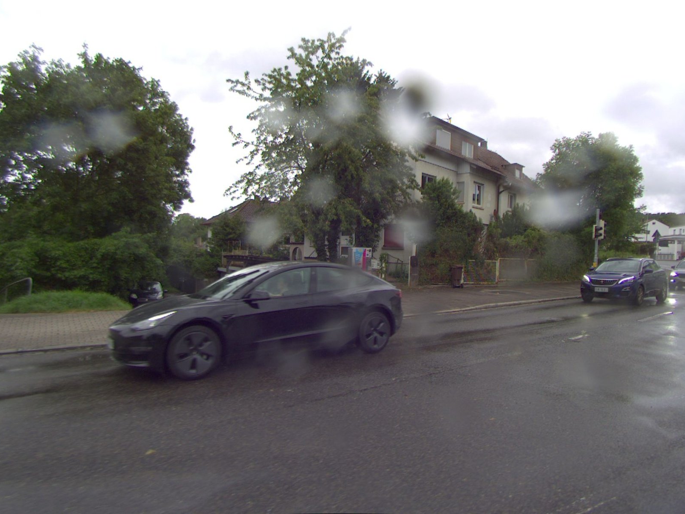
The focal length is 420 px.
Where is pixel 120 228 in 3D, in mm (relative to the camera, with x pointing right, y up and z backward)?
(-9892, 1210, -18848)

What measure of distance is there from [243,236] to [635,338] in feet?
105

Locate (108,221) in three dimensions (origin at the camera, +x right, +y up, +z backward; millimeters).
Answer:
(-12969, 1886, -23464)

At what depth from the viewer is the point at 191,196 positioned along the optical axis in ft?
129

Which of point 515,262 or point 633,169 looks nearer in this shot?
point 515,262

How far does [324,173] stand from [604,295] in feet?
37.3

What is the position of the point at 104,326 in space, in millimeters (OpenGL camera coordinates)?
(-4714, -1323, -8337)

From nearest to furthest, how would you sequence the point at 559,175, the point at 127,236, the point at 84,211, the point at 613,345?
1. the point at 613,345
2. the point at 127,236
3. the point at 84,211
4. the point at 559,175

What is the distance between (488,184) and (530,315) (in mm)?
19585

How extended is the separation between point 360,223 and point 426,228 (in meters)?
3.14

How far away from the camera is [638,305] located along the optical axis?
1332 cm

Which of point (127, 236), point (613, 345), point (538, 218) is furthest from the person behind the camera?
point (538, 218)

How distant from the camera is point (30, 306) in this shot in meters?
10.2

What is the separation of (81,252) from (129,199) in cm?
436

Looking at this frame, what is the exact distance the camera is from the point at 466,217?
19330 mm

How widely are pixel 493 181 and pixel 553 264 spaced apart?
862cm

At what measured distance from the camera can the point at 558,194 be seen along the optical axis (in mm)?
27036

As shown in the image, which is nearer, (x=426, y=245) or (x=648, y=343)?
(x=648, y=343)

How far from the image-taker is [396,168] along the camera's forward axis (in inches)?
831

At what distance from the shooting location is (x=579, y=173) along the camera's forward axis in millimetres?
26296

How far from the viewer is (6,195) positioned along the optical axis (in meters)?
20.5

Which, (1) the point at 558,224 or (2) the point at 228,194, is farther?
(1) the point at 558,224

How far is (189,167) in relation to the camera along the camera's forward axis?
37.6m
